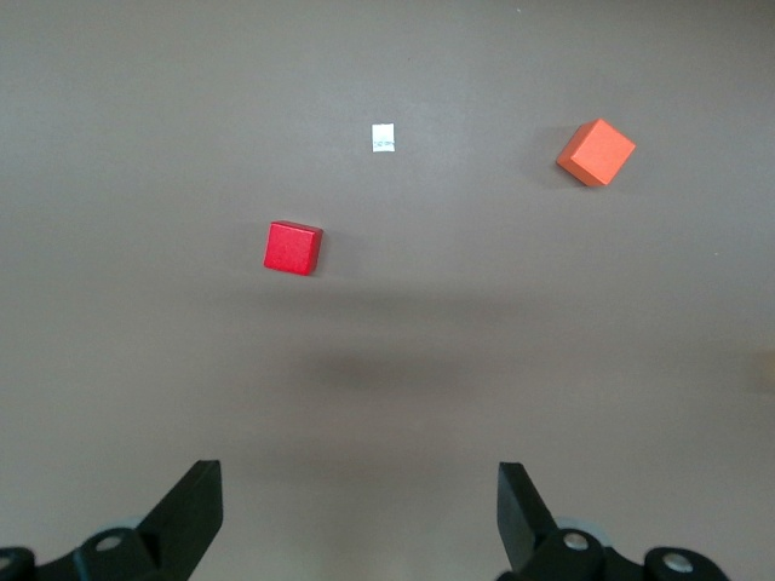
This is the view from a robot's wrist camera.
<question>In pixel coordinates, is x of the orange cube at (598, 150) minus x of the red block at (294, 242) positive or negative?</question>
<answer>positive</answer>
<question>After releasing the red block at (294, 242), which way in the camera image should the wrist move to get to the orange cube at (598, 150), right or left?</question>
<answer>right</answer>
